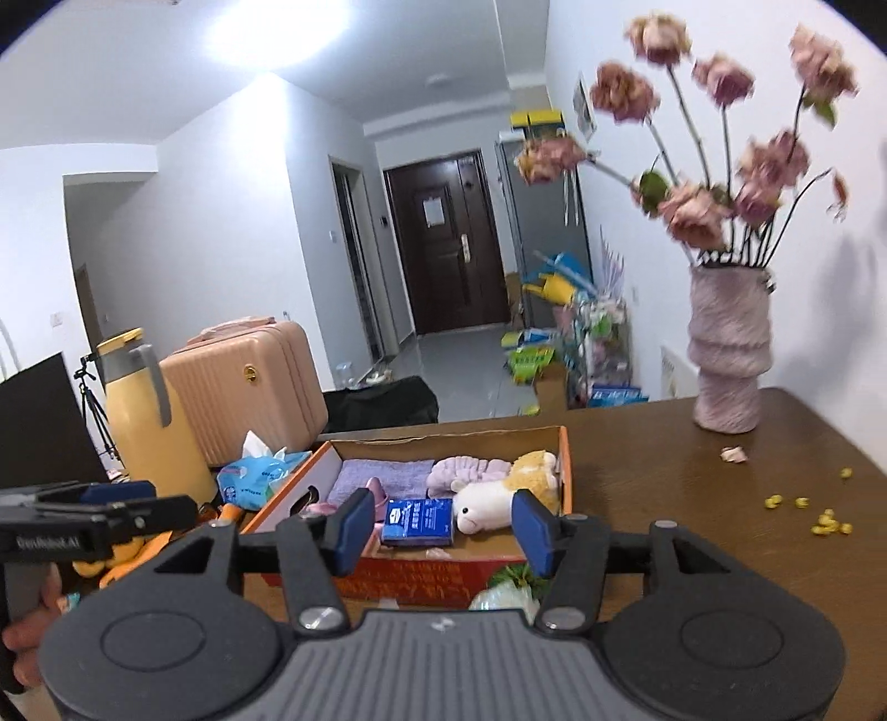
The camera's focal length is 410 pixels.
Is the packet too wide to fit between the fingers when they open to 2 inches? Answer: yep
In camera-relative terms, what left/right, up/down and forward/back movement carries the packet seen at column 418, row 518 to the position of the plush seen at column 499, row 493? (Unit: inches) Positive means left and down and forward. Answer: -3, -1, +0
